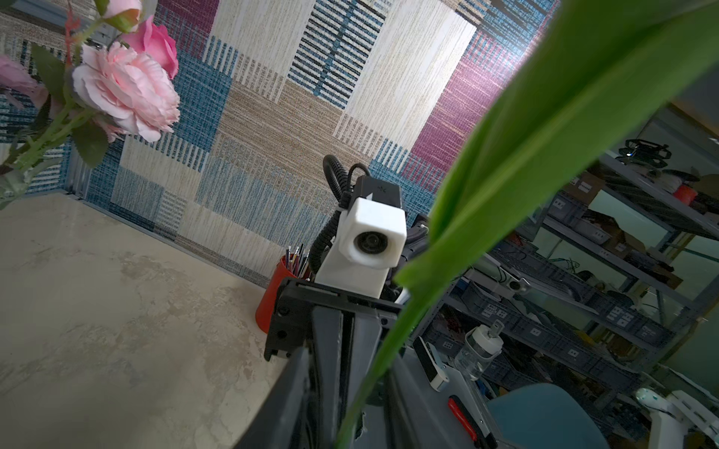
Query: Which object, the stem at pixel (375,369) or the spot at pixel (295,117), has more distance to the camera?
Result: In terms of distance to the camera, between the stem at pixel (375,369) and the spot at pixel (295,117) the larger belongs to the spot at pixel (295,117).
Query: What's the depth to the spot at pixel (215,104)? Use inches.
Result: From the lens, the spot at pixel (215,104) is about 25in away.
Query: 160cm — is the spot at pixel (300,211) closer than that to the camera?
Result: yep
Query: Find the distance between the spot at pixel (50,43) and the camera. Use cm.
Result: In camera coordinates, the spot at pixel (50,43) has a depth of 54cm.
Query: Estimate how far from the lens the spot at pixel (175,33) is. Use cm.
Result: The spot at pixel (175,33) sits 61cm from the camera.
